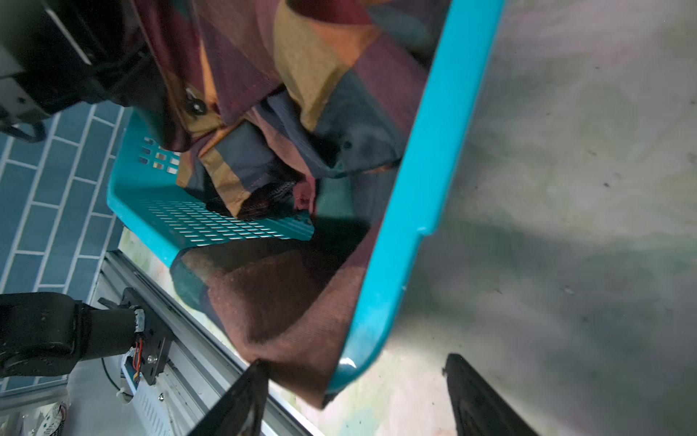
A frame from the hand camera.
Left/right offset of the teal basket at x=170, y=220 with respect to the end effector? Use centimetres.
Left 14.9 cm
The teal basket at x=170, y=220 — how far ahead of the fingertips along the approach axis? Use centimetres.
Approximately 11.6 cm
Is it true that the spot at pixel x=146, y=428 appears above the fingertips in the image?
No
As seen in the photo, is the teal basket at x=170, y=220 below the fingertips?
No
